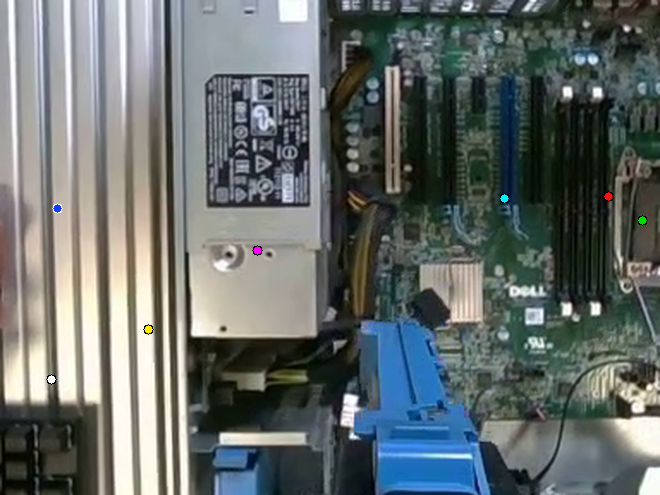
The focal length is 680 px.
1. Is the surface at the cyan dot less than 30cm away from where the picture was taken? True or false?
false
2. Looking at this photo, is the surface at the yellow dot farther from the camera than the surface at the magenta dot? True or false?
true
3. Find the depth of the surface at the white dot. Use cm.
Somewhere near 51.0cm.
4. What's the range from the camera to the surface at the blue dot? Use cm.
Depth: 50.8cm.
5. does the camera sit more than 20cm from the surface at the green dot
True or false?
true
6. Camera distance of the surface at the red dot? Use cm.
The surface at the red dot sits about 47.1cm away.
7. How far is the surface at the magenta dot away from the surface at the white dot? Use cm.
It's about 26.4cm.
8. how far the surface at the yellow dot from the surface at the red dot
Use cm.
It comes to 34.6cm.
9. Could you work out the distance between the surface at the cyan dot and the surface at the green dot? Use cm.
approx 10.2cm
